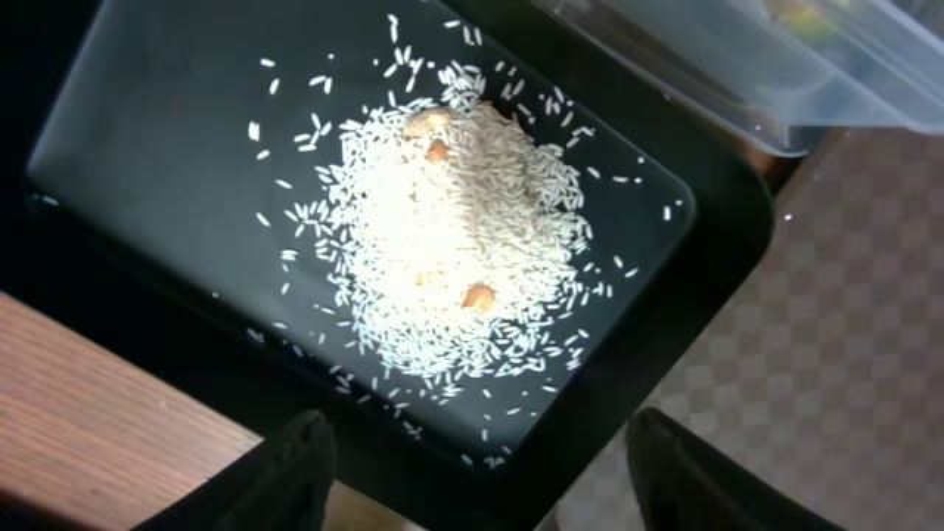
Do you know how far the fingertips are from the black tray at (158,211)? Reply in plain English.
Around 7.2 inches to the black tray at (158,211).
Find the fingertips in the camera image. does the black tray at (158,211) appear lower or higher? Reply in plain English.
The black tray at (158,211) is higher in the camera image.
